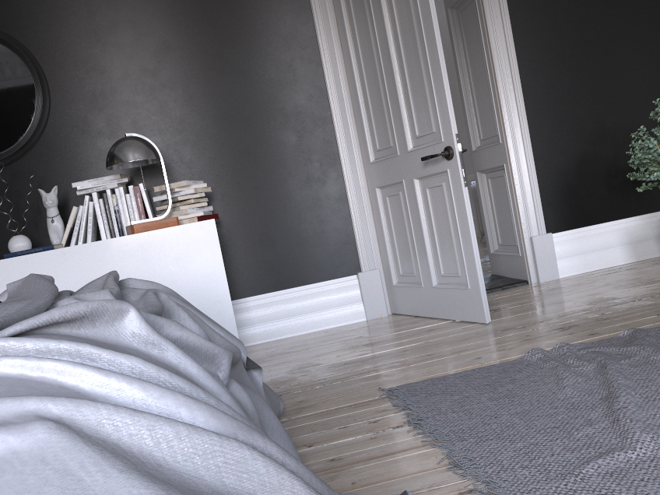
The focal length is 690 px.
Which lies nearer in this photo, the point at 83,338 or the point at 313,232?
the point at 83,338

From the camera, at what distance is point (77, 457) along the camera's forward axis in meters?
0.86

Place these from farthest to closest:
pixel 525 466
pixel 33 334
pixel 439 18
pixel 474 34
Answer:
pixel 439 18, pixel 474 34, pixel 525 466, pixel 33 334

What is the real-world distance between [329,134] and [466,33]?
4.99ft

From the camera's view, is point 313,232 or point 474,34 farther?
point 474,34

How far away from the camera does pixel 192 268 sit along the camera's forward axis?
400 cm

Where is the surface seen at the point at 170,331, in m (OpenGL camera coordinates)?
(-0.41, -0.22, -1.78)

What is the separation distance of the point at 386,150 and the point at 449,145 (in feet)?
2.36

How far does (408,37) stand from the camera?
13.5ft

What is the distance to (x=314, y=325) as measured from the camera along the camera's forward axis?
4757 millimetres

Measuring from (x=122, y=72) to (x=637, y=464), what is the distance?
12.8 feet

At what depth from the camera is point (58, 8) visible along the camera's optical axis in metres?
4.47

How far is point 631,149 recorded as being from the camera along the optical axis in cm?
471

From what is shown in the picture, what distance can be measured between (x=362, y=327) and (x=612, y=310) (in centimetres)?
157

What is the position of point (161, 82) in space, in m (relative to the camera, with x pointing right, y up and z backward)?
(-1.12, 1.10, -4.59)

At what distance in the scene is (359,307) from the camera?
4817mm

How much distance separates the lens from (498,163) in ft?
17.2

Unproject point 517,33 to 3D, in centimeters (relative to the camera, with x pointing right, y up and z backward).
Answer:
(134, 152, -502)

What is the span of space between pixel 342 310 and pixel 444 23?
6.71 metres

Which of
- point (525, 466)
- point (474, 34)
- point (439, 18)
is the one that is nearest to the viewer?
point (525, 466)

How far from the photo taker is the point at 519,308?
4229 mm

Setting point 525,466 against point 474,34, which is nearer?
point 525,466

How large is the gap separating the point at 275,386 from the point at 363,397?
634 millimetres
